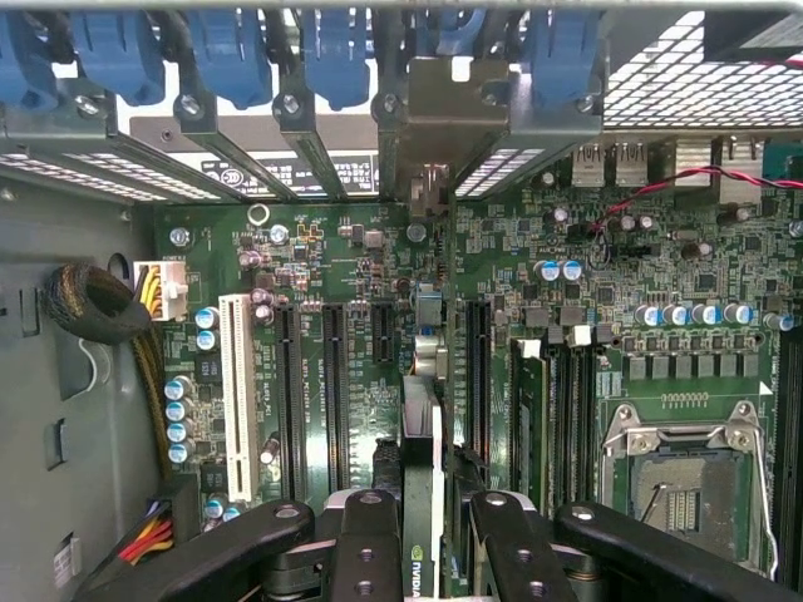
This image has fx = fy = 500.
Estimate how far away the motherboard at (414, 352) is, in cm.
22.4
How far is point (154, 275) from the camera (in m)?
0.186
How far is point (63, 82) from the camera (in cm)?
9.6
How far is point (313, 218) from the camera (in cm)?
21.0
